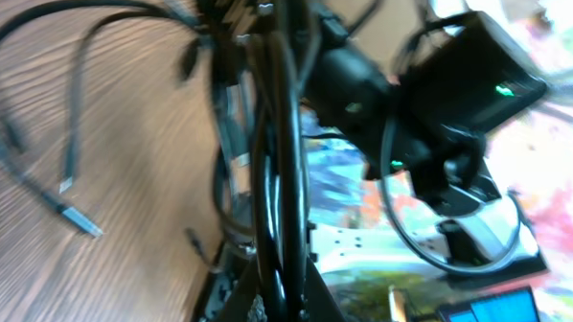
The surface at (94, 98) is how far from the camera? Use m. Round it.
0.42 meters
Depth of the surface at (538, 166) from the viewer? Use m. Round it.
0.95 meters
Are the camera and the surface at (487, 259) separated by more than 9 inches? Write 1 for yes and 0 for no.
1
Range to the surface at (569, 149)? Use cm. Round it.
90 centimeters
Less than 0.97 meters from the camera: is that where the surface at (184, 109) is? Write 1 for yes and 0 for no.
1
